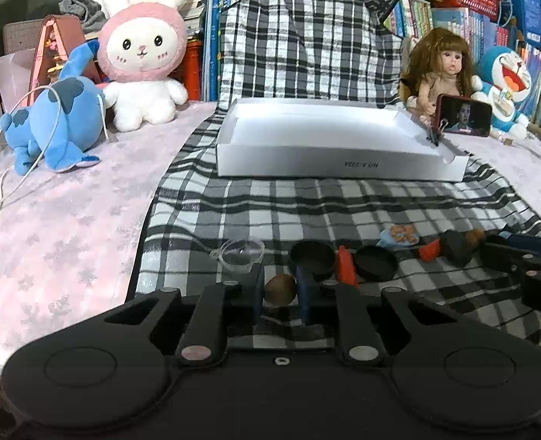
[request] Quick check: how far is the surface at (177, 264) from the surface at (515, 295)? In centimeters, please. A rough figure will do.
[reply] 26 cm
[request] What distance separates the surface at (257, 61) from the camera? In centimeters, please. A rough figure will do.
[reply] 51 cm
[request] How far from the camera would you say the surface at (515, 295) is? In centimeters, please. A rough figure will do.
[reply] 16 cm
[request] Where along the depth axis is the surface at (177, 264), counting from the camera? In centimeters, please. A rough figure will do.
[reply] 19 cm
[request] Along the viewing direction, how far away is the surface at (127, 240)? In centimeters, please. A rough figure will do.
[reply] 22 cm
